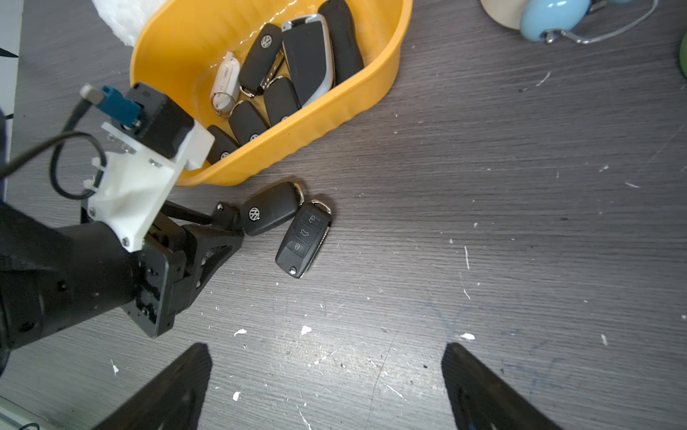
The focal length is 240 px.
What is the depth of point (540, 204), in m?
0.174
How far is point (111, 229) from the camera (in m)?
0.153
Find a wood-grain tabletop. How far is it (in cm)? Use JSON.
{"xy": [483, 186], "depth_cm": 18.7}
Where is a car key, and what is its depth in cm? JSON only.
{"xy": [271, 213], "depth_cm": 23.1}
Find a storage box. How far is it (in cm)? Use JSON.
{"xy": [335, 108], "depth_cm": 18.2}
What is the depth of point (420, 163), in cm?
20.3
